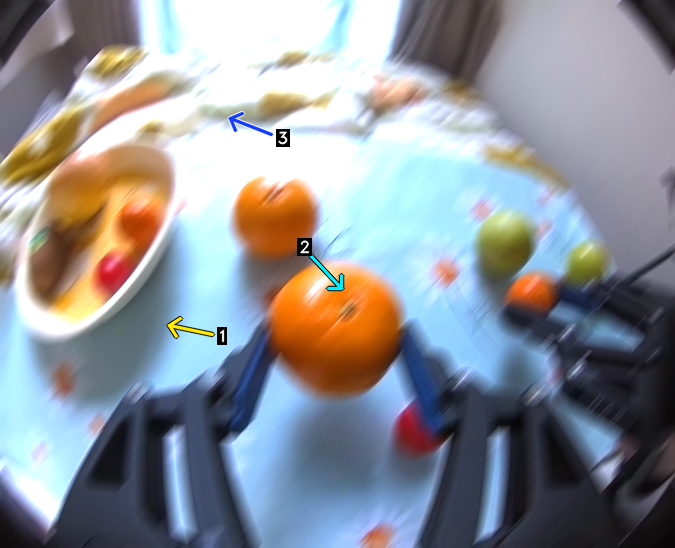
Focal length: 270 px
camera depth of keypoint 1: 151 mm
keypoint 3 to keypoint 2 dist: 630 mm
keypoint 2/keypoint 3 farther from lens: keypoint 3
